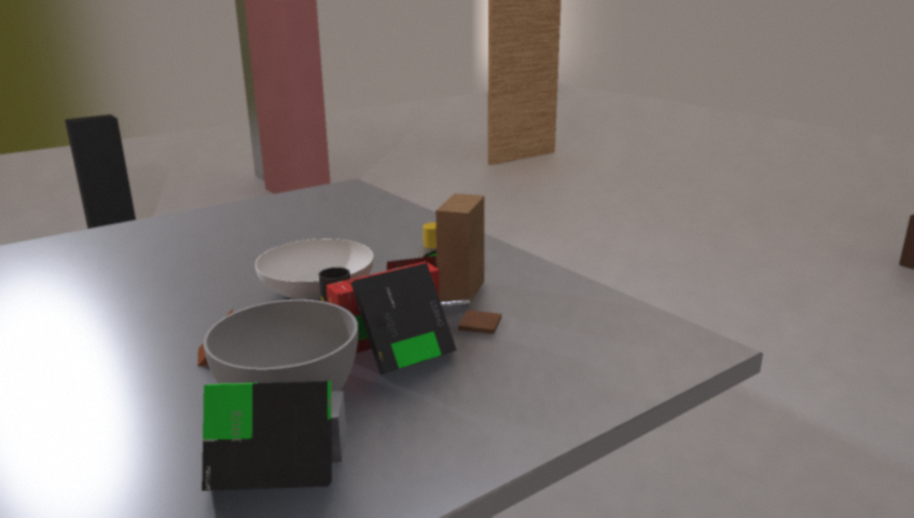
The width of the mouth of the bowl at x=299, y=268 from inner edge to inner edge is 0.167 meters.
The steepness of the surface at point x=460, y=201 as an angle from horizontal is 0°.
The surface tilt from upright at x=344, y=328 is 9°.
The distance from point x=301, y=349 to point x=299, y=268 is 0.269 meters.
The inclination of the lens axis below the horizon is 22°.
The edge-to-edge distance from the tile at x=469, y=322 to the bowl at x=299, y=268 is 0.156 meters.
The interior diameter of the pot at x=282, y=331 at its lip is 0.156 meters.
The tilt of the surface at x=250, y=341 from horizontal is 72°.
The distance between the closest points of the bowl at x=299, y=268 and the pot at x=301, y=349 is 0.113 meters.
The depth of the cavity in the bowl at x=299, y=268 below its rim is 0.043 meters.
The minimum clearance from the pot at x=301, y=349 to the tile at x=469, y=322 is 0.165 meters.
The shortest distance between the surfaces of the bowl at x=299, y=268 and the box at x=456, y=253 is 0.099 meters.
